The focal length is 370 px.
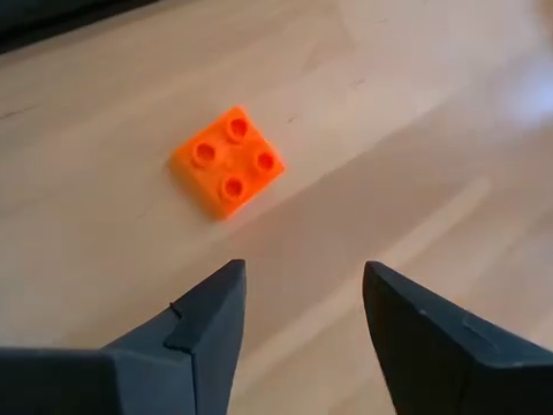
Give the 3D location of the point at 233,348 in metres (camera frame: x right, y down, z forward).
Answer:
(-0.010, 0.033, 0.087)

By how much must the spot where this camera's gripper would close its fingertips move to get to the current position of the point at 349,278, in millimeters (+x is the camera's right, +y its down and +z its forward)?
(29, 15, 77)

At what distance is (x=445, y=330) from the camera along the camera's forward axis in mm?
65

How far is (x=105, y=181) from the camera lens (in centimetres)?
14.5

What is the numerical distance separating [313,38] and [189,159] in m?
0.097

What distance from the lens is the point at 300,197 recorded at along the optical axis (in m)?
0.179

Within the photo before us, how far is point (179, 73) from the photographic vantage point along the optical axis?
0.161 meters

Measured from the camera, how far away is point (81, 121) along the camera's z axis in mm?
144

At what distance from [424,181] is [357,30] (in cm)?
9.0

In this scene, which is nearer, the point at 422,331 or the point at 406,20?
the point at 422,331

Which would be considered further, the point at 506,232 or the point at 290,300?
the point at 506,232

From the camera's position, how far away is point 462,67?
0.232 m

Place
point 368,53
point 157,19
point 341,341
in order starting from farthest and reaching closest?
point 368,53
point 341,341
point 157,19

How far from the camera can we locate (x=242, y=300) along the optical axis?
9.6 cm

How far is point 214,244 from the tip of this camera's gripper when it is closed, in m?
0.062

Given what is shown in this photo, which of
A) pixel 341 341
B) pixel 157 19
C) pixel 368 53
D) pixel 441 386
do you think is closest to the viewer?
pixel 441 386

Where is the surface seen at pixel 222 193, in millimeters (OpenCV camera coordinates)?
(-21, -6, 145)

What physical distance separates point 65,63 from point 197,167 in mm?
66

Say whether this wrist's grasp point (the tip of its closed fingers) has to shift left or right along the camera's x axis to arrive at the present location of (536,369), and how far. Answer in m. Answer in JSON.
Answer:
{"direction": "right", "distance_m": 0.023}

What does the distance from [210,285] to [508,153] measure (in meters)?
0.232

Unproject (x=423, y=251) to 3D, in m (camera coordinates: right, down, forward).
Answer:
(0.080, 0.024, 0.206)

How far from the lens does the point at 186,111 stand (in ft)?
0.528

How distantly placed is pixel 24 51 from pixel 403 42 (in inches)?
7.38

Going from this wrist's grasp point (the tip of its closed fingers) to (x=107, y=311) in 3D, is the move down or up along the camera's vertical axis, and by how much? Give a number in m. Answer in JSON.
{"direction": "down", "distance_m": 0.020}

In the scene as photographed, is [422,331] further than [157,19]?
No

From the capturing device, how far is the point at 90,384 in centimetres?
3.5

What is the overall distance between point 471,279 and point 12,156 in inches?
9.25
